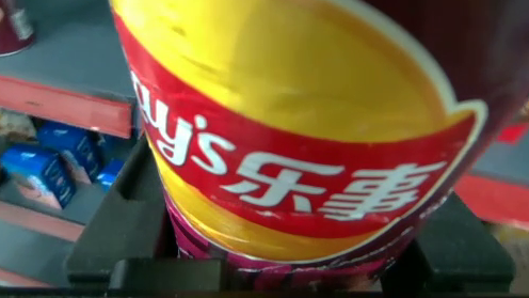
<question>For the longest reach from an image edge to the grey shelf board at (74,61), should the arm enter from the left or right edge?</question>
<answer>right</answer>
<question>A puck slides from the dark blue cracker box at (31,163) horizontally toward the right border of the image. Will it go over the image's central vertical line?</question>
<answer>yes</answer>
